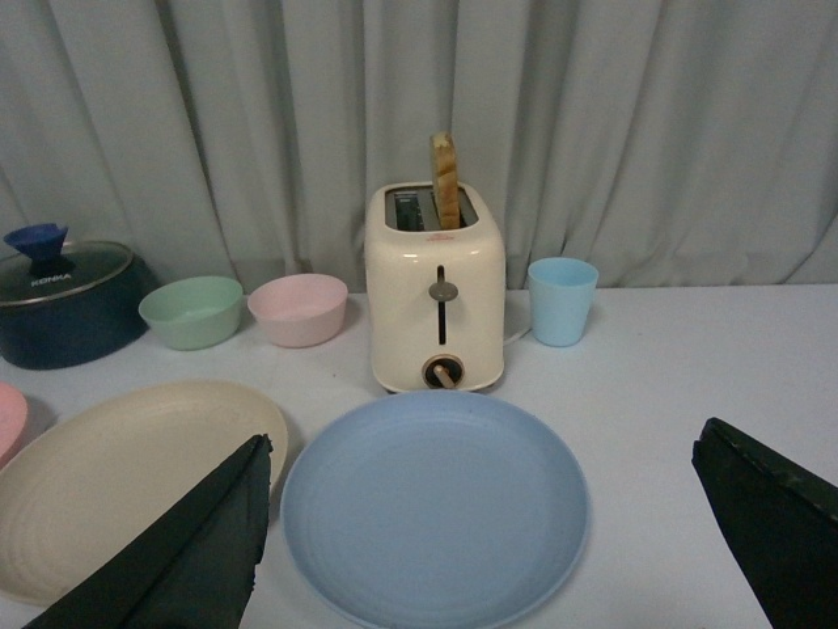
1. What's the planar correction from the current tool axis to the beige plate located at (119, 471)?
26.5 cm to the left, then 26.3 cm down
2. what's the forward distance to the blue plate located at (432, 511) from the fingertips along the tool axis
19.6 cm
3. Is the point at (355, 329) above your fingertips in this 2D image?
yes
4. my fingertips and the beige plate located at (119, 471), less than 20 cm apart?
no
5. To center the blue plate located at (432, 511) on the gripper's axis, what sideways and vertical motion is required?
0.1 cm to the right, then 25.7 cm down
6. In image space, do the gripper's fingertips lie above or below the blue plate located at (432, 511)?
above
